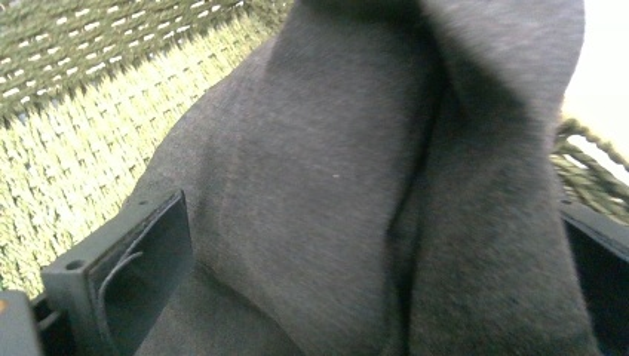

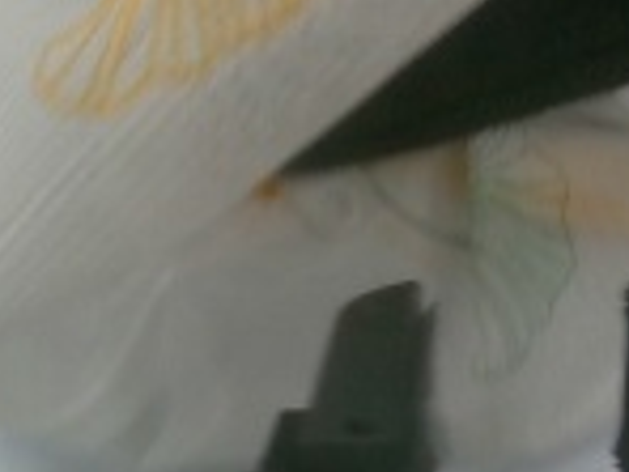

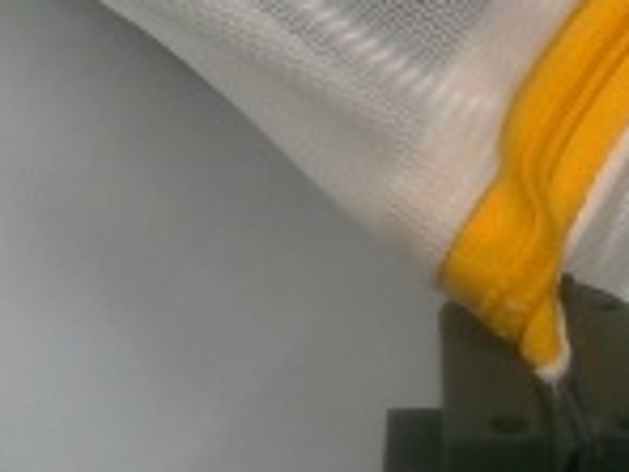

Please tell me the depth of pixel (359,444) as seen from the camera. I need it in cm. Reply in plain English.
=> About 12.8 cm from the camera.
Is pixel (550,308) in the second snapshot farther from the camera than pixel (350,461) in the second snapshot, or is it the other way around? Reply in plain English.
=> Pixel (550,308) in the second snapshot, I'd say.
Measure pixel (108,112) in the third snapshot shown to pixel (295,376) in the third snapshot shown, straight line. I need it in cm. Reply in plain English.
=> About 6.1 cm apart.
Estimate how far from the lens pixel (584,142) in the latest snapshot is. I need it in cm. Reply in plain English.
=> 9.6 cm from the camera.
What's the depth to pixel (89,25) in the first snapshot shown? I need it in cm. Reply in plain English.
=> 20.9 cm.
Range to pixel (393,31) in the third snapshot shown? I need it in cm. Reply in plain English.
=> I'd say 9.8 cm.
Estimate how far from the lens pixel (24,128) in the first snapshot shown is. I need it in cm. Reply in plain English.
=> Roughly 21.3 cm from the viewpoint.
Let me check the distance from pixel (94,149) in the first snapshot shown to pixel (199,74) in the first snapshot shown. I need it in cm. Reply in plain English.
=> 8.8 cm
